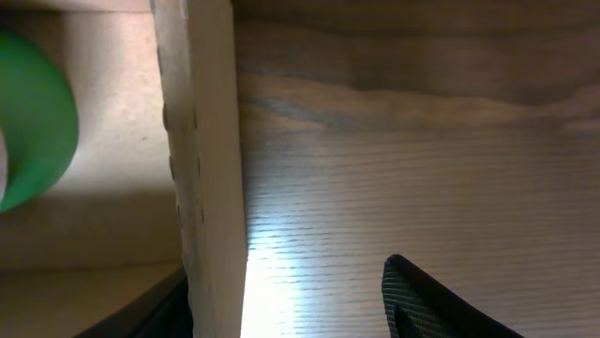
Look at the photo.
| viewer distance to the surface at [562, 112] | 0.170 m. |
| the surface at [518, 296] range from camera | 0.200 m. |
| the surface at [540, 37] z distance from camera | 0.159 m. |
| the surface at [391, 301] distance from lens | 0.088 m. |
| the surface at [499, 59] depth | 0.160 m. |
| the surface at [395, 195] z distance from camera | 0.174 m. |
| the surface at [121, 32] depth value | 0.138 m. |
